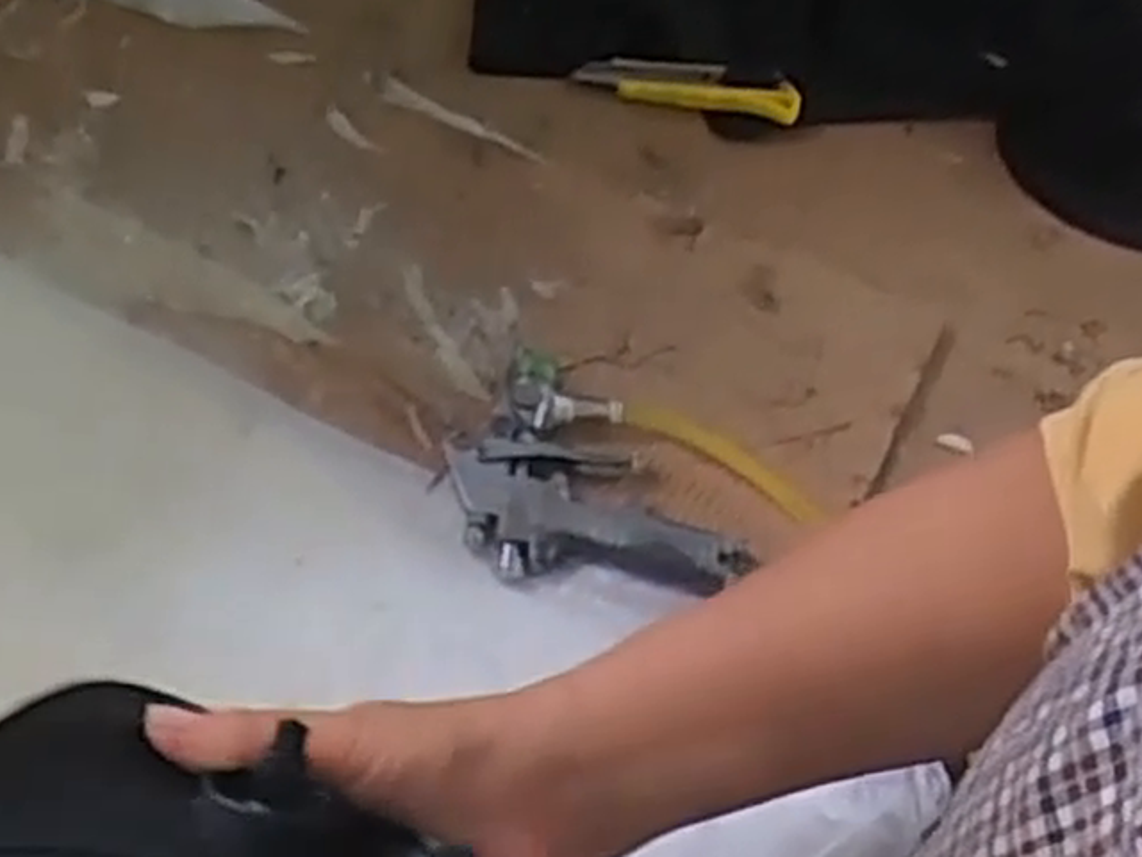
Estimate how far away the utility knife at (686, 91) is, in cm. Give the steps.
Opposite edges: (575, 69), (802, 107)
True size across the view ~ 15.7 cm
Size in pixels = sqrt((802 - 575)**2 + (107 - 69)**2) = 230 px
Focal length ~ 1370 px
Distance from the camera = focal length * true size / size in pixels = 1370 * 15.7 / 230 = 93.5 cm
